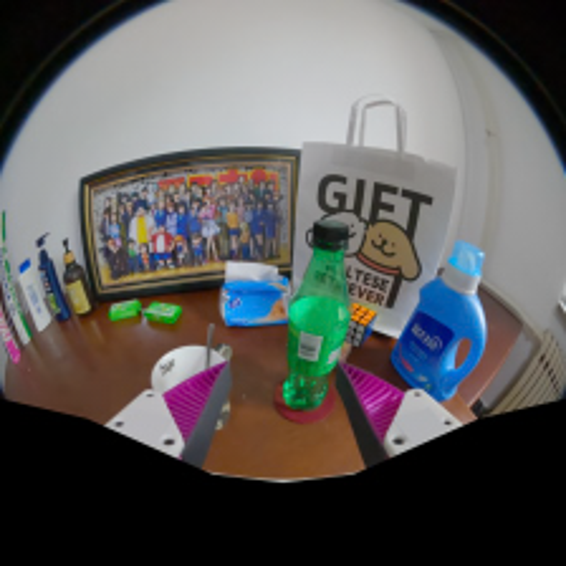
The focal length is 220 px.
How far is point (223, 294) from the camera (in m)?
0.411
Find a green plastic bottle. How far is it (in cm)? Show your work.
Pixel: (319, 314)
Edges: (288, 313), (349, 316)
Size in pixels = √((349 - 288)² + (316 - 313)²) = 61 px
Real size ≈ 5.7 cm
Distance = focal length × real size / size in pixels = 220 × 5.7 / 61 = 20.6 cm
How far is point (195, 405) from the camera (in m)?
0.093
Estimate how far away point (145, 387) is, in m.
0.276
